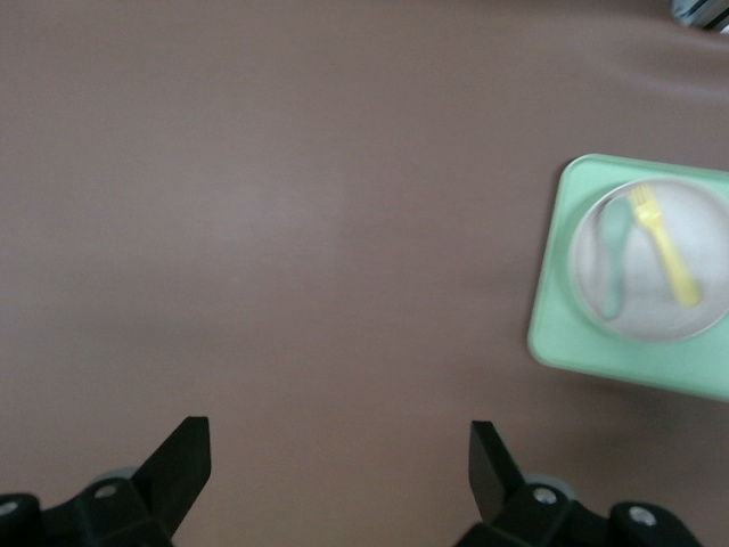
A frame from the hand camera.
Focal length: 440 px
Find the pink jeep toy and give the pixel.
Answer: No pink jeep toy in view.
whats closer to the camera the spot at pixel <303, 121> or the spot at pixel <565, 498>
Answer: spot at pixel <565, 498>
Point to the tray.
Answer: <571, 342>
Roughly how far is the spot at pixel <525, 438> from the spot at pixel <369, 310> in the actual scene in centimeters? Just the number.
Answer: 26.1
